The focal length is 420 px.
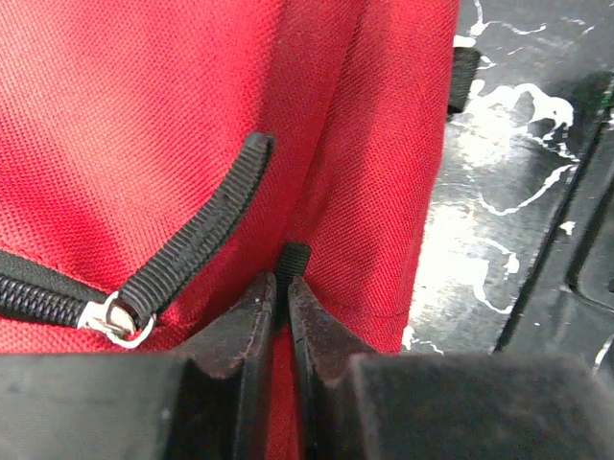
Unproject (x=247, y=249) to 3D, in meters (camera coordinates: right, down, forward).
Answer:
(-0.016, 0.005, 0.112)

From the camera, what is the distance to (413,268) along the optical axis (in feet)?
0.503

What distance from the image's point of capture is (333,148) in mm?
137

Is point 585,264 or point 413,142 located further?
point 585,264

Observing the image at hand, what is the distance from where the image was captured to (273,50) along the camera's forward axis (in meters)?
0.094

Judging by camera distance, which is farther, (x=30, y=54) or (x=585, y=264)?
(x=585, y=264)

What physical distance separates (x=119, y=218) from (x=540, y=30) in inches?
7.77

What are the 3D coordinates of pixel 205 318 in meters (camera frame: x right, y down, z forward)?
(-0.026, 0.023, 0.105)

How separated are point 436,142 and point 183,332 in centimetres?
10.3

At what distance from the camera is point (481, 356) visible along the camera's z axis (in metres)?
0.034

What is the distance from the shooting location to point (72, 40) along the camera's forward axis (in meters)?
0.103

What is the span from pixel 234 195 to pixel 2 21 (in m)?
0.080

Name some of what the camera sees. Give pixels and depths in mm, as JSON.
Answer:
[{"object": "student bag", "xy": [80, 115], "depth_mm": 100}]

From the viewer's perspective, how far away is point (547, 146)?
19.2 centimetres

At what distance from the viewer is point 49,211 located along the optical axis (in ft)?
0.306

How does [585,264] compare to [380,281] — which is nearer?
[380,281]

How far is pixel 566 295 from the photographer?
19.4cm

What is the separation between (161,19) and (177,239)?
0.057 meters
